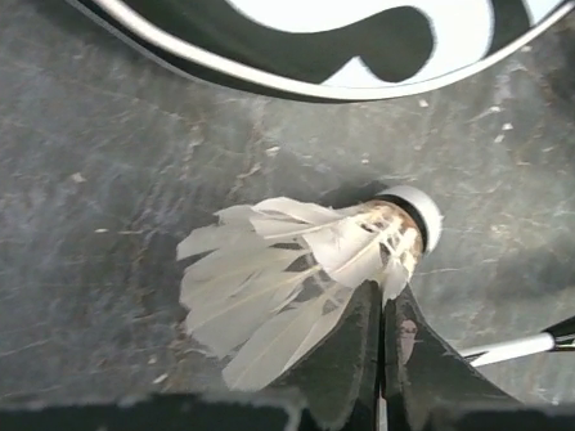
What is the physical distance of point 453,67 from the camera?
6.72 inches

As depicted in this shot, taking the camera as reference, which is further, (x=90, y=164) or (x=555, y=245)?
(x=555, y=245)

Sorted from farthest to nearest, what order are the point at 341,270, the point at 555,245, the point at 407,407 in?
the point at 555,245, the point at 341,270, the point at 407,407

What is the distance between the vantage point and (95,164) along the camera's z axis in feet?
0.531

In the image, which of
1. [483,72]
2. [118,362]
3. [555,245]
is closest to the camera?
[118,362]

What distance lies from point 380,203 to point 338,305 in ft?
0.128

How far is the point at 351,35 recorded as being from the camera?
153 millimetres

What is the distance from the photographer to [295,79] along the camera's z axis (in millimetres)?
149

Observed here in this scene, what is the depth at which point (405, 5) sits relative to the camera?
6.28 inches

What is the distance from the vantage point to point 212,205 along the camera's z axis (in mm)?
176

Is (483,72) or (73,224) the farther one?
(483,72)

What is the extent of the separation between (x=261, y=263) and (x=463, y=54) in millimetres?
91

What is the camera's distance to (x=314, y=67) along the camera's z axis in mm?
151

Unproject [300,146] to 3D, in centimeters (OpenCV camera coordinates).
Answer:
(0.5, -2.2, 18.2)

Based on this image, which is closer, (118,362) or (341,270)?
(341,270)

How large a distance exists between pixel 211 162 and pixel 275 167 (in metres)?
0.020

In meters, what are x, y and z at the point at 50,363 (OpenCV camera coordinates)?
(-0.065, 0.042, 0.170)

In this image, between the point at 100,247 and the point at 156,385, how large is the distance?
0.048m

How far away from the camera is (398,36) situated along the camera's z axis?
0.160 metres

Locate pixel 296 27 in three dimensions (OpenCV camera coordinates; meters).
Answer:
(0.003, -0.049, 0.146)

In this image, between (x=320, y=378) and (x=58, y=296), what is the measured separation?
107mm

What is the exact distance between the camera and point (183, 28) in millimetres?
136
